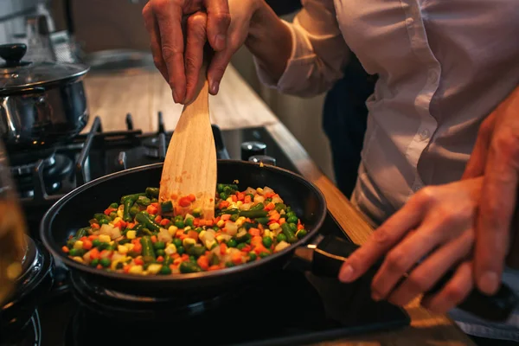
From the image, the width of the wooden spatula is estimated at 5.0 centimetres.
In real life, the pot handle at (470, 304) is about 17.9 centimetres long.
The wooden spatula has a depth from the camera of 68.5 centimetres.
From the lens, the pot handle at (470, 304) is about 53.3 centimetres away.
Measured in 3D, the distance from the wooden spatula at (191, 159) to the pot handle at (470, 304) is 29.8 centimetres.
